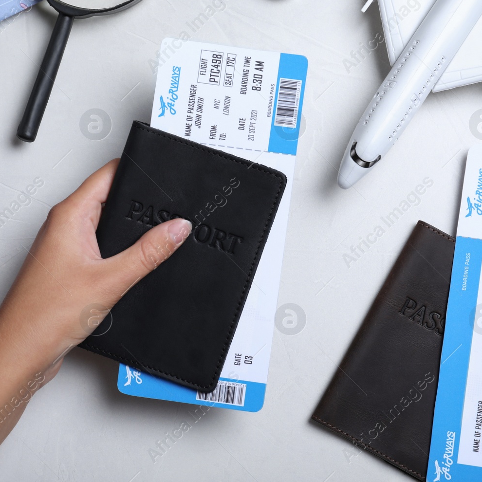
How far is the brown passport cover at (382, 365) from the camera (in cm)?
68.1
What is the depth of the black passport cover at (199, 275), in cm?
64.1
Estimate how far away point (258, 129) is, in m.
0.662
